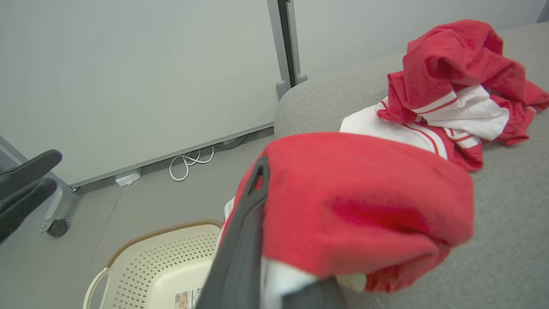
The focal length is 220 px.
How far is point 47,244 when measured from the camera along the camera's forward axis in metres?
0.733

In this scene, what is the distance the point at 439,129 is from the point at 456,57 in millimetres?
84

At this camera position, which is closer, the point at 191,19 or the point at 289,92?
the point at 289,92

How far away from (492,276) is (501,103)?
18.4 centimetres

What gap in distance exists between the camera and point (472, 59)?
8.08 inches

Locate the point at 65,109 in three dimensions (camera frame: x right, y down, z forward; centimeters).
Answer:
(-67.1, -14.3, 65.0)

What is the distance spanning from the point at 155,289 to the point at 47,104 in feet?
2.149

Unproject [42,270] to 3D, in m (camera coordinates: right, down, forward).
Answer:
(-0.777, 0.389, 0.659)

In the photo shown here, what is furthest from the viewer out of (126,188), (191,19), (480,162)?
(126,188)

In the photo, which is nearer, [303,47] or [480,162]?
[480,162]

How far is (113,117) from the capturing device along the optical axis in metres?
0.704

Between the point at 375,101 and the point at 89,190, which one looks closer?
the point at 375,101

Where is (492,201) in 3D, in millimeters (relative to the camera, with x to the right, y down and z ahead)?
(213, 46, 198)

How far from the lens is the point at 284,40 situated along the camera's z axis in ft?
2.239

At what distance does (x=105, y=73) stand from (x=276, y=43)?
52.7 centimetres

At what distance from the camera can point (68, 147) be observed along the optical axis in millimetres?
731

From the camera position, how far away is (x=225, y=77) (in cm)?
70.7

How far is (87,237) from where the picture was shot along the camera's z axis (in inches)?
28.49

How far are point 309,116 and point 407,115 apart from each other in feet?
0.526

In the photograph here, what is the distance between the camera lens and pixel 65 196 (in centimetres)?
81.6

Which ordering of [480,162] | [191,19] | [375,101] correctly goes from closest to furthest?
1. [480,162]
2. [375,101]
3. [191,19]

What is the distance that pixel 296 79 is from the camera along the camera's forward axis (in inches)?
30.47

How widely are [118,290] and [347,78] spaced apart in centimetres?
68.5
